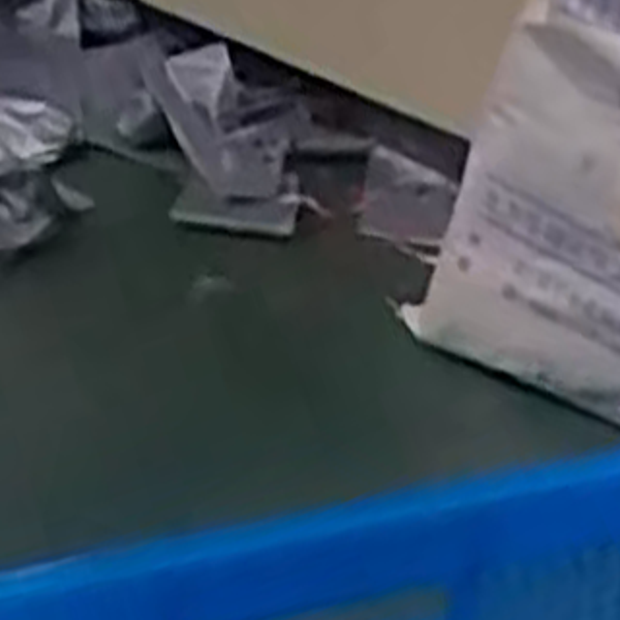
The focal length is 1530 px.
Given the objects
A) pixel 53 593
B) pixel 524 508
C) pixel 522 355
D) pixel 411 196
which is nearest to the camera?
pixel 53 593

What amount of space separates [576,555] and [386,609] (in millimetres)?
100

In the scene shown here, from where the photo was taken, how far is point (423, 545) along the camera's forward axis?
71.3cm

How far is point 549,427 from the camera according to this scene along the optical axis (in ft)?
5.828

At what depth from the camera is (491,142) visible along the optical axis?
5.264ft

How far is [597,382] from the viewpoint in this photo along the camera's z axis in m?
1.665

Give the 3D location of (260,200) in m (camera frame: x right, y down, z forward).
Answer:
(-0.064, -0.142, 1.985)

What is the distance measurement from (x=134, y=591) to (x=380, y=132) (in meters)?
1.534

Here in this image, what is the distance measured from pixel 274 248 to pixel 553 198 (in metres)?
0.449

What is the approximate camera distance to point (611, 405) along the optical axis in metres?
1.690

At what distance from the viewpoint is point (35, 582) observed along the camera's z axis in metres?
0.643

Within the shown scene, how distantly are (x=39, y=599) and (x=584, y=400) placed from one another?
1.140m

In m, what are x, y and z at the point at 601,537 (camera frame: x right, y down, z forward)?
(0.144, 0.113, 0.752)

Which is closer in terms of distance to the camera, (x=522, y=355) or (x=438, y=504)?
(x=438, y=504)

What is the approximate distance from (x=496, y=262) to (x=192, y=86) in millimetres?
584

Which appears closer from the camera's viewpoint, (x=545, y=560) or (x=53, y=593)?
(x=53, y=593)

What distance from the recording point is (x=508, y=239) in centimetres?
165.0

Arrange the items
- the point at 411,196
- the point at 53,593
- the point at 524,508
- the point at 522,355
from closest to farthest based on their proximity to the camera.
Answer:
the point at 53,593 < the point at 524,508 < the point at 522,355 < the point at 411,196

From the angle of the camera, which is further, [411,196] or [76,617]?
[411,196]

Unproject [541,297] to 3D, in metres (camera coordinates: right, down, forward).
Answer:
(0.249, -0.014, 1.635)

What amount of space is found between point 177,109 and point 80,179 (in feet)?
0.545

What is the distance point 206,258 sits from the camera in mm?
1930

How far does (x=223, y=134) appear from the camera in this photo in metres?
2.053
